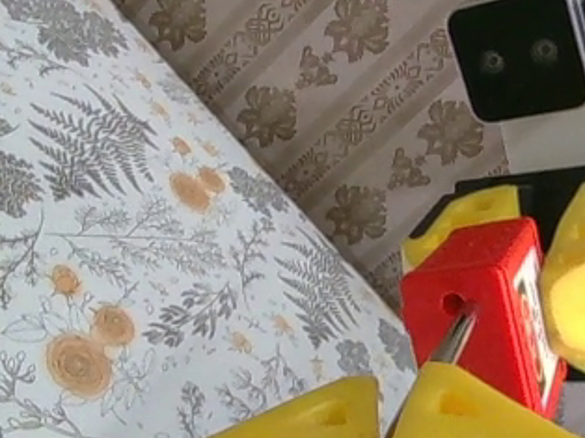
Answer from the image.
**Find the depth of pixel <574, 118>. Report lengths in inches. Reply in plain English.**
9.0 in from the camera.

**Find the depth of pixel <349, 224>. Report lengths in inches. Reply in plain English.**
30.5 in from the camera.

**Find the depth of pixel <114, 209>. Report lengths in inches. Reply in plain English.**
20.7 in from the camera.

**Find the depth of pixel <243, 302>. Report lengths in inches. Reply in plain English.**
22.2 in from the camera.

**Find the depth of pixel <520, 297>. Report lengths in inches. Reply in plain English.**
5.9 in from the camera.

**Find the depth of pixel <47, 360>. Report lengths in inches. Reply in plain English.**
16.0 in from the camera.

**From this vantage point, how far off is pixel <353, 345>, in inches? Reply in plain English.**
Roughly 25.1 in.

